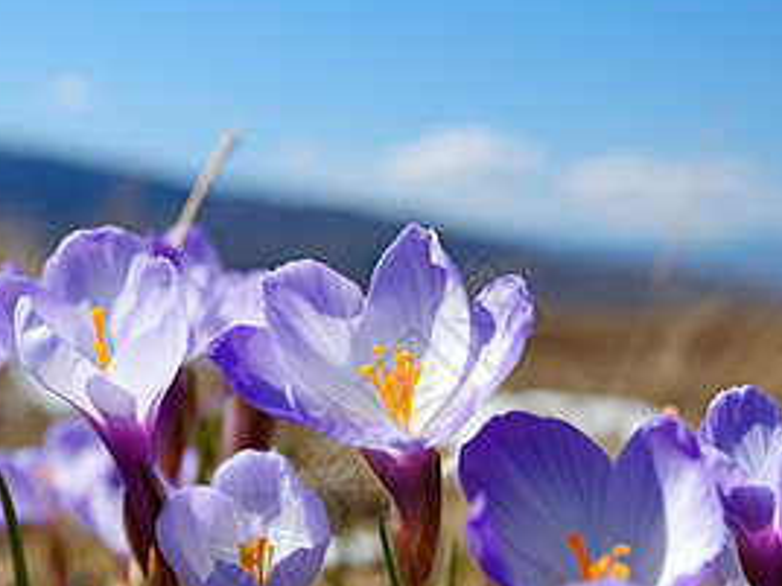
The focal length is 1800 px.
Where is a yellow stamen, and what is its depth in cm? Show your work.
Position in the image: (395, 383)
Endpoints: (380, 348), (407, 427)
Size in the image = √((407 - 380)² + (427 - 348)²) = 83 px
Real size ≈ 1.4 cm
Depth = focal length · real size / size in the image = 1800 · 1.4 / 83 = 30.4 cm
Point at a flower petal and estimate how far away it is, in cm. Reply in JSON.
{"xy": [532, 499], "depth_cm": 28.1}
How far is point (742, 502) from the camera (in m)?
0.288
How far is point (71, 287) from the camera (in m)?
0.326
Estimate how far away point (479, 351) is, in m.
0.297
